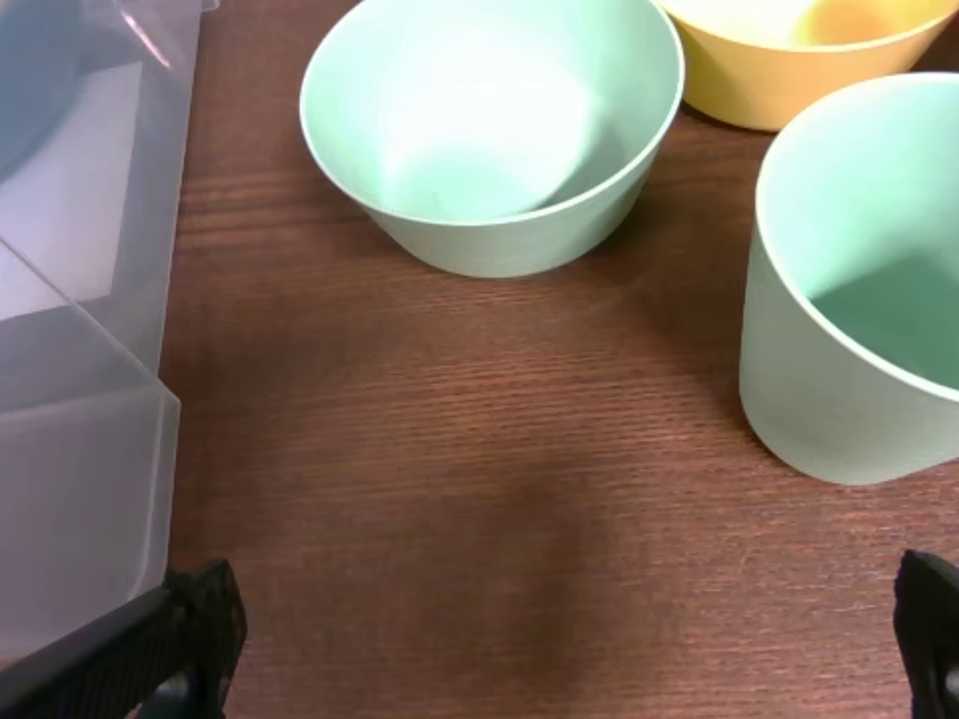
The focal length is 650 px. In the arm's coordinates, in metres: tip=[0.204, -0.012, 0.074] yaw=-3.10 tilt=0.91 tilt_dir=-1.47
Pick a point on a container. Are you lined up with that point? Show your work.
Container: pixel (80, 556)
Going straight down, the gripper lands at: (576, 638)
Error right in the image ≈ -0.128 m
Error up in the image ≈ 0.017 m
Image right, in the arm's axes = (cos(yaw), sin(yaw)) = (cos(-3.10), sin(-3.10)) = (-0.999, -0.042)
Image up, in the arm's axes = (-sin(yaw), cos(yaw)) = (0.042, -0.999)
Move = error right * image right + error up * image up = -0.128 * (-0.999, -0.042) + 0.017 * (0.042, -0.999) = (0.129, -0.012) m
Target = tip + move = (0.204, -0.012) + (0.129, -0.012) = (0.333, -0.024) m
Distance to move = sqrt(0.129^2 + (-0.012)^2) = 0.130 m
Lined up (within 0.02 m)? 0.130 >= 0.02, so no
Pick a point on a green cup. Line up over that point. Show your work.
Green cup: pixel (488, 106)
Going straight down, the gripper lands at: (576, 638)
Error right in the image ≈ -0.032 m
Error up in the image ≈ 0.190 m
Image right, in the arm's axes = (cos(yaw), sin(yaw)) = (cos(-3.10), sin(-3.10)) = (-0.999, -0.042)
Image up, in the arm's axes = (-sin(yaw), cos(yaw)) = (0.042, -0.999)
Move = error right * image right + error up * image up = -0.032 * (-0.999, -0.042) + 0.190 * (0.042, -0.999) = (0.040, -0.188) m
Target = tip + move = (0.204, -0.012) + (0.040, -0.188) = (0.244, -0.200) m
Distance to move = sqrt(0.040^2 + (-0.188)^2) = 0.192 m
Lined up already (within 0.02 m)? 0.192 >= 0.02, so no
